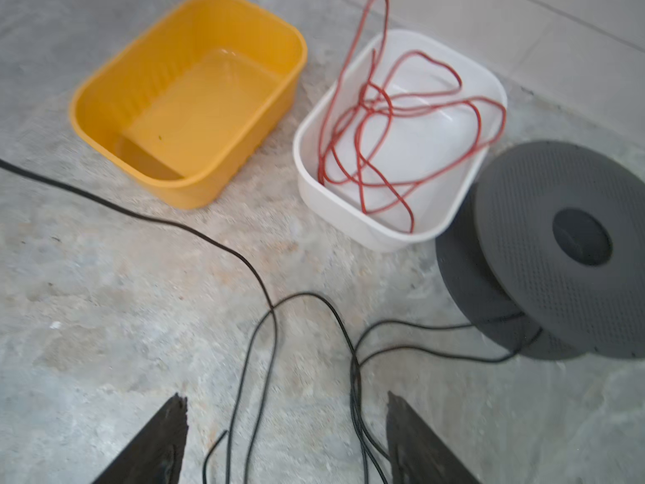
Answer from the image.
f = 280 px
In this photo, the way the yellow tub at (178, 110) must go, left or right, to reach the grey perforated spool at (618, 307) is right.
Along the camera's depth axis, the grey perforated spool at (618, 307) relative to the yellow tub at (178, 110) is closer.
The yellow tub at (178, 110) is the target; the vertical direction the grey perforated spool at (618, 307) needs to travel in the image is up.
